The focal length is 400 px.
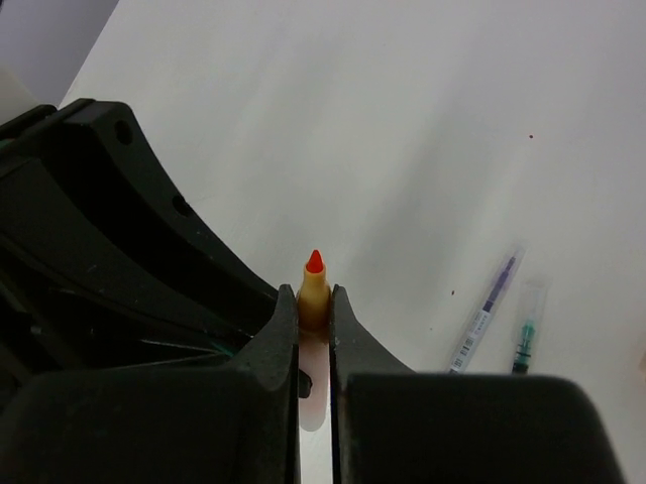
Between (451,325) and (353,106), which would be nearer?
(451,325)

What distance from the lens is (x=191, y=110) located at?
427 millimetres

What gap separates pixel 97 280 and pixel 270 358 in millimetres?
62

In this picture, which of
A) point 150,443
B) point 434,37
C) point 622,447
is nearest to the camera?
point 150,443

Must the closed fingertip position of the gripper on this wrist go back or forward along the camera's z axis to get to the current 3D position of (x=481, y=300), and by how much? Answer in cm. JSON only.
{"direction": "forward", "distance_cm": 14.3}

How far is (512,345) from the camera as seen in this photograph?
27.9 centimetres

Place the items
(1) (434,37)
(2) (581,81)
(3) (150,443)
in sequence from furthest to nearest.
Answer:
1. (1) (434,37)
2. (2) (581,81)
3. (3) (150,443)

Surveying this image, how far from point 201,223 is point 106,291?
0.049 m

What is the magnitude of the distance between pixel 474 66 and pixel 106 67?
43.7cm

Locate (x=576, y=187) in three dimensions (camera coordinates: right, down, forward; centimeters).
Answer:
(18.8, -4.1, 28.7)

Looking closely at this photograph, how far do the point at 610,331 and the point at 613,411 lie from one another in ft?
0.168

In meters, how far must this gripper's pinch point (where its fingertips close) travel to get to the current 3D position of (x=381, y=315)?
0.176

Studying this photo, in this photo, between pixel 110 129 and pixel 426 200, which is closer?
pixel 110 129

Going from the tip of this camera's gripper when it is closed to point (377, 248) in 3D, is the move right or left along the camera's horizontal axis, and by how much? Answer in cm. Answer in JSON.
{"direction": "right", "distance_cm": 4.8}

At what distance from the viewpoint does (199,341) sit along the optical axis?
0.128m

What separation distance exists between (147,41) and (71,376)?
54.3 centimetres

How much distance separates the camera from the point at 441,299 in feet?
0.989

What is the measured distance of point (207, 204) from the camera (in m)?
0.394

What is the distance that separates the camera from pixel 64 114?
12.8 centimetres

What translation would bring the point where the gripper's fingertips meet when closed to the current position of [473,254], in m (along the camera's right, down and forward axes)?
(0.119, -0.012, 0.152)

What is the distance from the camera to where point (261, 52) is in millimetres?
412

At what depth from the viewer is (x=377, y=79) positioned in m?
0.361

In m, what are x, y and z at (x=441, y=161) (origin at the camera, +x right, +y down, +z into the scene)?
(0.099, -0.067, 0.324)

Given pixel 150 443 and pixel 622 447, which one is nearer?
pixel 150 443

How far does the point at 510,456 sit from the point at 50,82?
2.232ft

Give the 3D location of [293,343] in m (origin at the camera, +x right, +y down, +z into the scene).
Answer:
(-0.007, 0.024, 0.094)

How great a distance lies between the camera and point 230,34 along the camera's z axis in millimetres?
432
